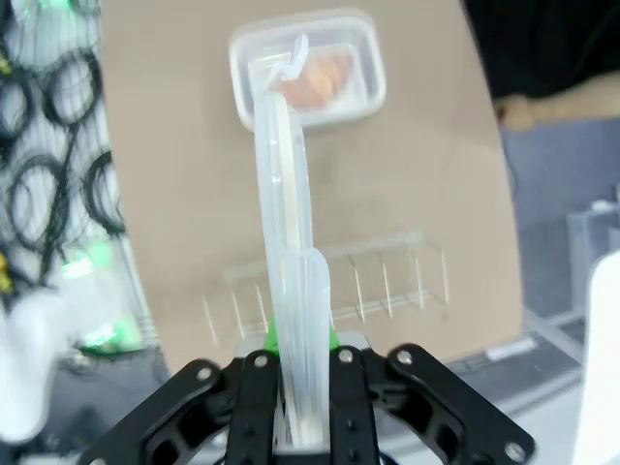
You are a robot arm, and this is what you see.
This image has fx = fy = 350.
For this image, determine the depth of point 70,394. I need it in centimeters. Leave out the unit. 152.7
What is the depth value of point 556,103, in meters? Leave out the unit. 0.483
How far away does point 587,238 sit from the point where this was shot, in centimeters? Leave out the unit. 129.7
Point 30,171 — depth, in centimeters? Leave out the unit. 62.7
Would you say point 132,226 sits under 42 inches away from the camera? Yep.
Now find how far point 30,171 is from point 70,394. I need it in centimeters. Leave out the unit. 153.4
